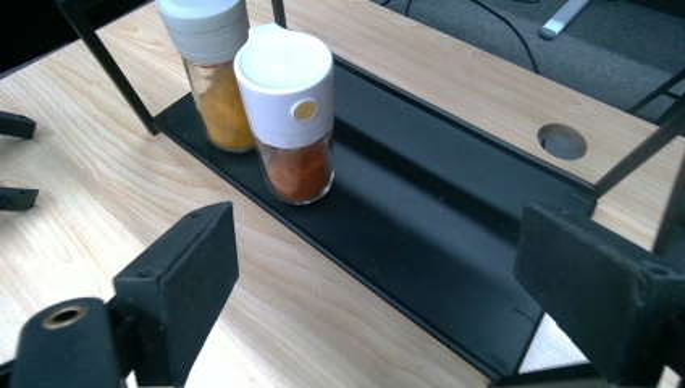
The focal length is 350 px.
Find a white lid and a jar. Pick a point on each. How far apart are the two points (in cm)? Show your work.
White lid: pixel (207, 23), depth ≈ 22.2 cm
Jar: pixel (283, 59), depth ≈ 21.1 cm
Gap in the image plane ≈ 5.7 cm
Depth gap = 22.2 − 21.1 = 1.1 cm
Distance = √(gap in the image plane² + depth gap²) = √(5.7² + 1.1²) = 5.8 cm
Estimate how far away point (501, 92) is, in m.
0.404
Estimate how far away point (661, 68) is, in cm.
138.3
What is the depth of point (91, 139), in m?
0.361
